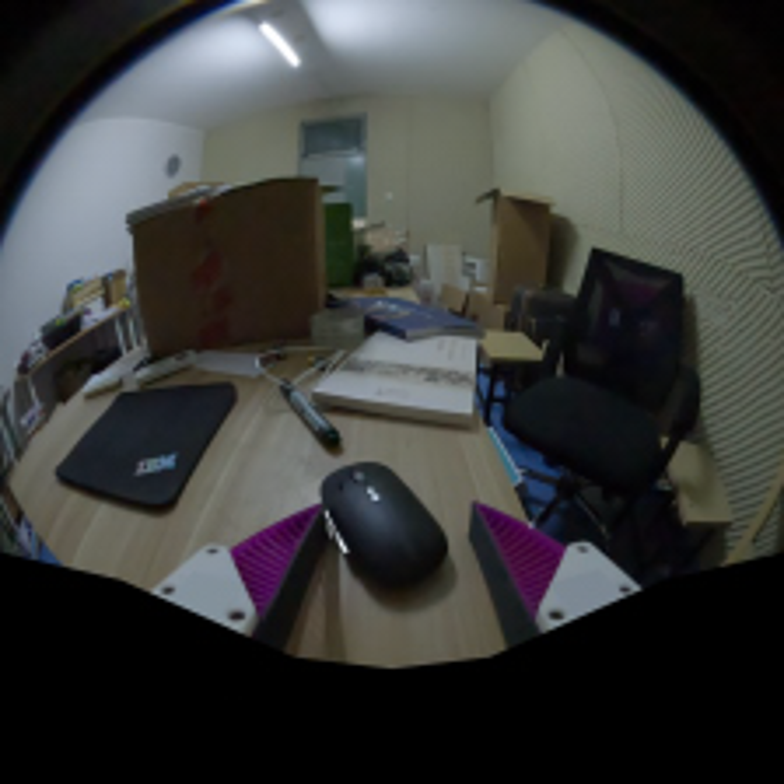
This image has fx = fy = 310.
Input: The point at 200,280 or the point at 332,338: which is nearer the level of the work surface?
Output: The point at 332,338
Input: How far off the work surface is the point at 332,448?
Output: ~0 millimeters
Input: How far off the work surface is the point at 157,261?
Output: ~201 millimeters
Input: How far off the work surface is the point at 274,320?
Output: ~38 millimeters
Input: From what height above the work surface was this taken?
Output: ~176 millimeters
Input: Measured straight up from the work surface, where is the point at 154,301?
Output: ~119 millimeters
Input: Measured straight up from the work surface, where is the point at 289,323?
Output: ~29 millimeters
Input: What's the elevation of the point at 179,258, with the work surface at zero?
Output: ~193 millimeters
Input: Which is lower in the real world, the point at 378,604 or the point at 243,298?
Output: The point at 378,604
